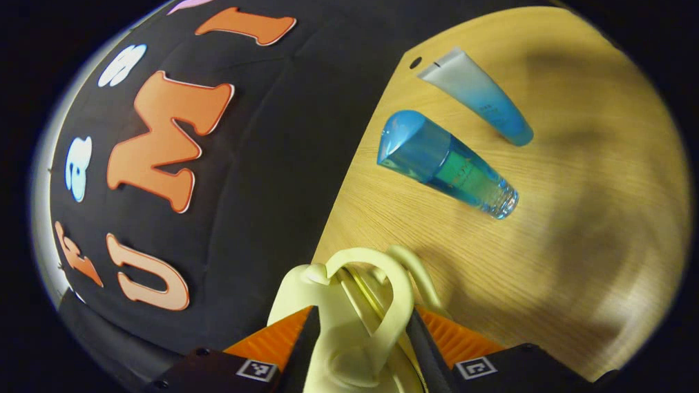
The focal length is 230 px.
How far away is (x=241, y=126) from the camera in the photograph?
1.652 ft

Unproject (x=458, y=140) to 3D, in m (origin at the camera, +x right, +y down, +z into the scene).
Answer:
(0.078, -0.048, 0.143)

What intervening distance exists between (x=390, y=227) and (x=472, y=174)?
236 millimetres

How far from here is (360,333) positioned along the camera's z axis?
0.137 metres

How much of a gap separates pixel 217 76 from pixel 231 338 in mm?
976

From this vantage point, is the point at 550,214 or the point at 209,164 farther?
the point at 209,164

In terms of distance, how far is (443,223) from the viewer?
267mm

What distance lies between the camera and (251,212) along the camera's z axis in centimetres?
57.1

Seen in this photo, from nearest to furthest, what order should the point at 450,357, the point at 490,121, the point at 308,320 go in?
the point at 450,357
the point at 308,320
the point at 490,121

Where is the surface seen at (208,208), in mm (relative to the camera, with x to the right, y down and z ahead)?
(-384, 30, 516)

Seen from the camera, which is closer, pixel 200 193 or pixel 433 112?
pixel 433 112

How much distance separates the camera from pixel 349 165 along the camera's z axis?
0.659 m

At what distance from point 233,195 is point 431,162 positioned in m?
0.542

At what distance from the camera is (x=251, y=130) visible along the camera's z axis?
51.7 centimetres

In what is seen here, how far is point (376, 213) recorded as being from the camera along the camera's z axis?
431 mm

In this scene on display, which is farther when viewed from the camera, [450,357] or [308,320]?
[308,320]

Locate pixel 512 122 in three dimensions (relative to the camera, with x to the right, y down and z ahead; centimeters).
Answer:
(16.1, -9.0, 16.7)

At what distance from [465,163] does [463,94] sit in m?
0.083

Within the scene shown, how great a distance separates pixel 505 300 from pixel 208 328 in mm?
879

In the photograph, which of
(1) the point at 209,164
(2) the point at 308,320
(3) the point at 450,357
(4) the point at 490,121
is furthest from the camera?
(1) the point at 209,164

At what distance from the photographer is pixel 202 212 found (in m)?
0.510

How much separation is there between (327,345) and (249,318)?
0.690 meters

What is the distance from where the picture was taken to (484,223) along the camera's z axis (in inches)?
8.29
